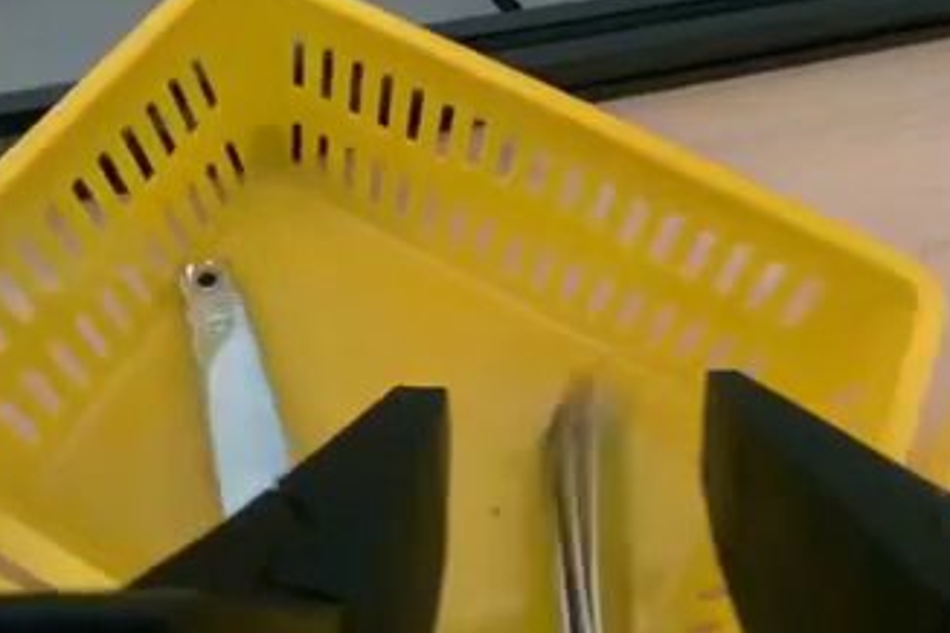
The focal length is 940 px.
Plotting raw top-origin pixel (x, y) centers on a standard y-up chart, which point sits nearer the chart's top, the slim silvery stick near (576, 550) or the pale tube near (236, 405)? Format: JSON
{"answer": "the slim silvery stick"}
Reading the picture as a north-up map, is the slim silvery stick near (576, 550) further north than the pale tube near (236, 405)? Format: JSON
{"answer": "no"}
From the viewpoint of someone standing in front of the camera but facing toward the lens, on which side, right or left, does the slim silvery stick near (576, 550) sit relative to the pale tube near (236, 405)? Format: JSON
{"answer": "left"}
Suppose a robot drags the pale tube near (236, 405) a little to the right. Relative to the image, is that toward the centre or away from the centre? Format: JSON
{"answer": "toward the centre"}
